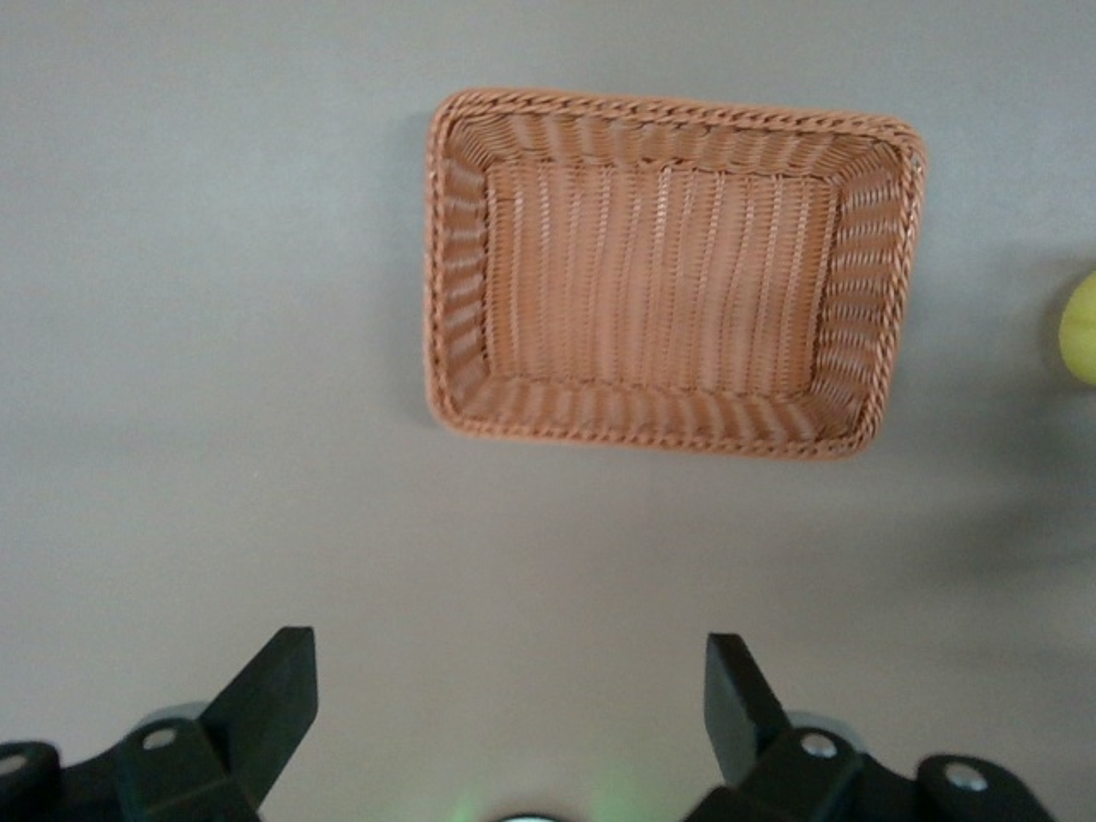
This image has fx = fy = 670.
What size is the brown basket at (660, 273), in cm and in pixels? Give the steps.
Actual size ≈ 34.4 cm
Edge pixels: (426, 256), (905, 291)
Size in pixels = √((905 - 426)² + (291 - 256)²) = 480 px
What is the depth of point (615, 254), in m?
0.531
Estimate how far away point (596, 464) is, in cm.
58.2
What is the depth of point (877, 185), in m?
0.479
